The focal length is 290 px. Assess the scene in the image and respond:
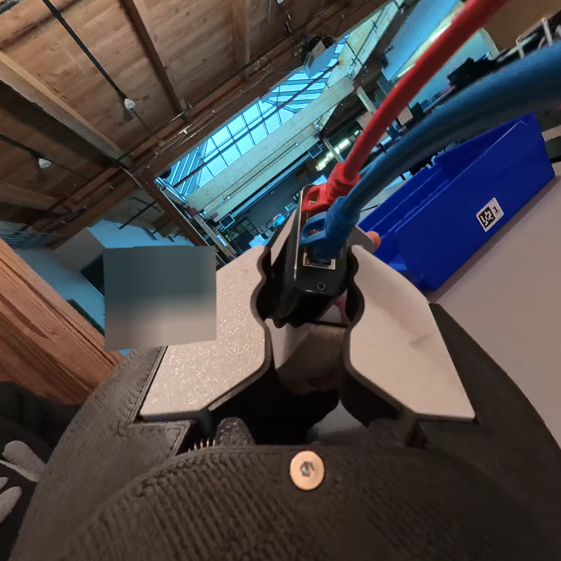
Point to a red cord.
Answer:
[448, 39]

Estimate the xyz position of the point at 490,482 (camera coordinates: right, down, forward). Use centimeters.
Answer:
(3.8, 3.6, 5.0)

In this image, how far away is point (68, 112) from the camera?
319.7cm

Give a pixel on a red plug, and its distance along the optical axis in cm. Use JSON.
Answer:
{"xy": [329, 189], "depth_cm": 10.5}

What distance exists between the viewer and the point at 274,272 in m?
0.143

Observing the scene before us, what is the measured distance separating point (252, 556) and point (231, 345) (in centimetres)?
4.4

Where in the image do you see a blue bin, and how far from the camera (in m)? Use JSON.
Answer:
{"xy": [459, 205], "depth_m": 0.355}

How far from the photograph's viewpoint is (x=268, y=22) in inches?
172.74

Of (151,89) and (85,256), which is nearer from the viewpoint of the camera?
(151,89)

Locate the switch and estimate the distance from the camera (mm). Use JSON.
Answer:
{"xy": [317, 281], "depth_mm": 110}

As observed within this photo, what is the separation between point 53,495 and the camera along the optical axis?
56 mm

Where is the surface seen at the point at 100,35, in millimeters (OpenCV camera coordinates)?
(-1753, -2457, 2983)

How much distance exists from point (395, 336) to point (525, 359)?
0.214 metres

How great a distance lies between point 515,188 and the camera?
0.371m

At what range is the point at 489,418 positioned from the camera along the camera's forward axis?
2.32 inches

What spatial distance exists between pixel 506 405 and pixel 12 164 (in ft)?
16.728

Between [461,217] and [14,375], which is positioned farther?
[14,375]

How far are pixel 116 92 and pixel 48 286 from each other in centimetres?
408.9

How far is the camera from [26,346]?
26.39 inches

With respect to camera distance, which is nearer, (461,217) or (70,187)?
(461,217)

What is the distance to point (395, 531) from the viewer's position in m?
0.044

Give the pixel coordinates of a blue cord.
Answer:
(524, 86)

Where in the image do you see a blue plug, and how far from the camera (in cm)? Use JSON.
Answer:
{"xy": [326, 232], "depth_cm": 9.8}
